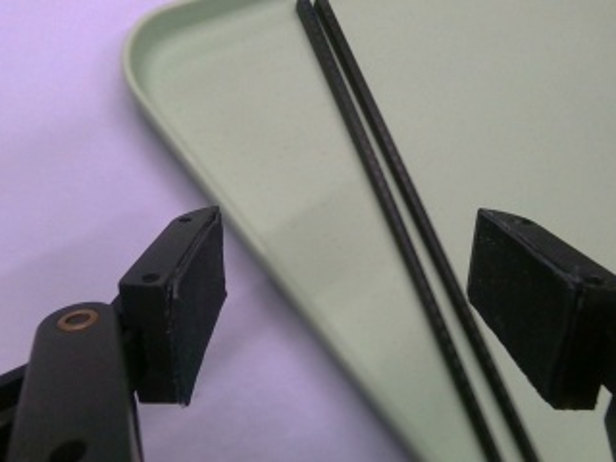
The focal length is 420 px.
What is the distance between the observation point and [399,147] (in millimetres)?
183

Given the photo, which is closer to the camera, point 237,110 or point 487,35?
point 237,110

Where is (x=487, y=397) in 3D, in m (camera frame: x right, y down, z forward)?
(0.063, 0.059, 0.147)

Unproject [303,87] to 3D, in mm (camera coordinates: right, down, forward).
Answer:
(-2, -62, 181)

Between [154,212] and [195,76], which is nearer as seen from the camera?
[154,212]

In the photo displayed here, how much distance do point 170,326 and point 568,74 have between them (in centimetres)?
26.8

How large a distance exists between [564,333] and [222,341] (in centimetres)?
9.8

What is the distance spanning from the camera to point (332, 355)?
0.466 ft

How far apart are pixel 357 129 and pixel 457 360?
99 millimetres

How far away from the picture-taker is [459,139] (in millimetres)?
195

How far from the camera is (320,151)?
0.558 feet

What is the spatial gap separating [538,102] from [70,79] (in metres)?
0.22

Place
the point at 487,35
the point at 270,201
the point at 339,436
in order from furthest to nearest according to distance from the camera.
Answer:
the point at 487,35
the point at 270,201
the point at 339,436

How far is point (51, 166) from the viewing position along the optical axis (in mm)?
143

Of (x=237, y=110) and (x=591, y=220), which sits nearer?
(x=237, y=110)

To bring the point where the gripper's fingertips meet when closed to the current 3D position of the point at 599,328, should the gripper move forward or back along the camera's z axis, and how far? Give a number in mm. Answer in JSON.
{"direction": "back", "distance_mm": 42}

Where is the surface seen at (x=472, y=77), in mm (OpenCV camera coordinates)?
(85, -79, 216)

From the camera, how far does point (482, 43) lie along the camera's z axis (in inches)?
9.07

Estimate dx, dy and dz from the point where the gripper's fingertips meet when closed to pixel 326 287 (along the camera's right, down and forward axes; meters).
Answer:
(-0.003, 0.018, 0.035)

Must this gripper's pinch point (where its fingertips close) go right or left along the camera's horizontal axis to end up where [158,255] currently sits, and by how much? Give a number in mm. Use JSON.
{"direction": "left", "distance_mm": 37}

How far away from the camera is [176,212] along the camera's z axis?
148mm

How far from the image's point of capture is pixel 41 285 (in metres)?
0.13

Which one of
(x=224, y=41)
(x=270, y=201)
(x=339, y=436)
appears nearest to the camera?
(x=339, y=436)

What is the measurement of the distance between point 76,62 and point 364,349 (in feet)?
0.51

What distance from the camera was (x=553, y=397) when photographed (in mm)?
74

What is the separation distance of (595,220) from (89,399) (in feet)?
0.73

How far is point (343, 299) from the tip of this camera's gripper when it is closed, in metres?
0.04
